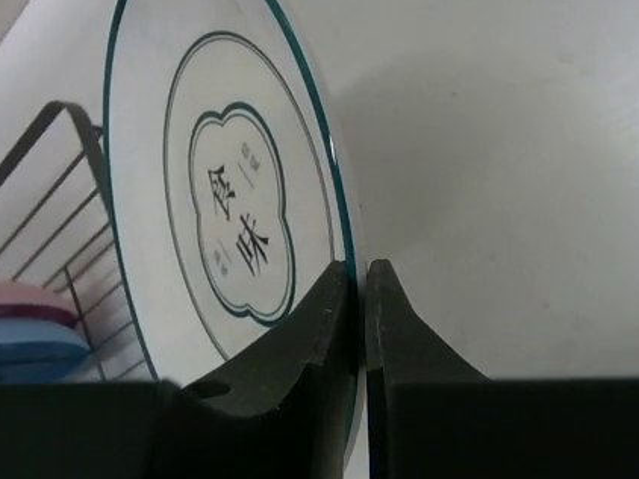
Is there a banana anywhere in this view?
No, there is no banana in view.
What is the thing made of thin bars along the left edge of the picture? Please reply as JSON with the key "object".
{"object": "wire rack"}
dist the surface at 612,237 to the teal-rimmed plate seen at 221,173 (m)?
0.179
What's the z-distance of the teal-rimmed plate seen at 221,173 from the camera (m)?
0.192
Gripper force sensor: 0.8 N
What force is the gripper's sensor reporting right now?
The gripper force sensor reads 0.8 N.
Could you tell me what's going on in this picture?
A dark gripper is holding a white plate with a teal rim and Chinese characters on it, above a pale surface and beside a wire rack.
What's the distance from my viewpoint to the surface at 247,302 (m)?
0.202
